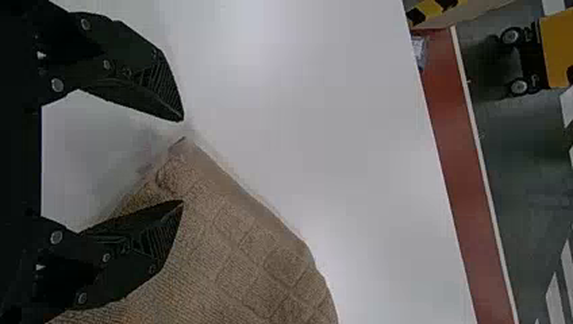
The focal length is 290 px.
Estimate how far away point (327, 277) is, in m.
0.28
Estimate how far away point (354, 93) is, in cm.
33.0
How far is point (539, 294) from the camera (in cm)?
320.3
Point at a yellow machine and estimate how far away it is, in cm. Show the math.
Pixel: (542, 42)
Edges: (536, 22), (548, 88)
Size in pixels = √((548 - 536)² + (88 - 22)²) = 67 px
True size ≈ 69.6 cm
Distance = focal length · true size / size in pixels = 290 · 69.6 / 67 = 301.3 cm
